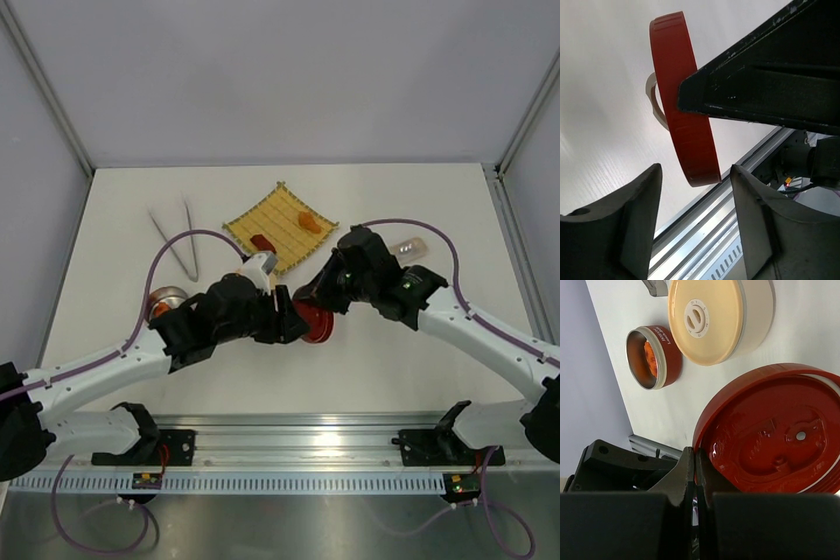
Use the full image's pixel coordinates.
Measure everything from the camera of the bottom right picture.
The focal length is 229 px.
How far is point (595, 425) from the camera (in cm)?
69.7
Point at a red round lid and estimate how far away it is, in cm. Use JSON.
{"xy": [783, 437], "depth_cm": 15.3}
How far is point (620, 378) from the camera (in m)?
0.645
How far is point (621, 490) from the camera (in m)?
0.193
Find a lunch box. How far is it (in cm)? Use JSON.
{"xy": [713, 315], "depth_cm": 24.4}
